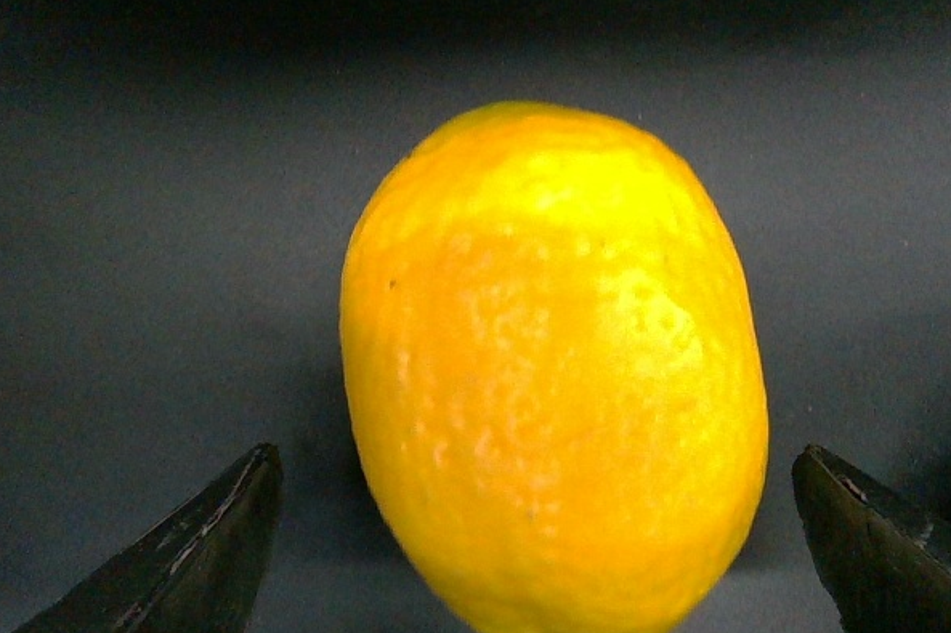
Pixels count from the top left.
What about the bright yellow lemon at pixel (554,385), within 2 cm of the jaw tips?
no
